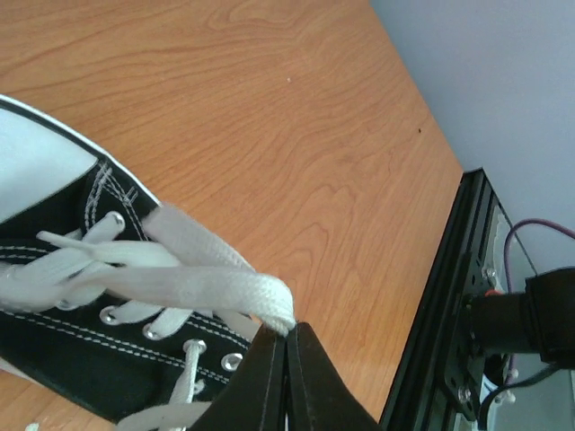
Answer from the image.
Work out how far pixel (x=350, y=377) is from the camera's viewpoint. Answer in cm.
Answer: 26.3 cm
In this picture, how far from the camera is pixel (x=243, y=181)? Answer in cm.
Answer: 24.6 cm
If I'm looking through this camera, how far away is pixel (x=263, y=126)? Answer in cm.
Answer: 27.5 cm
Would you say pixel (x=517, y=42) sits under 23 cm away from the camera? (Y/N)
Answer: N
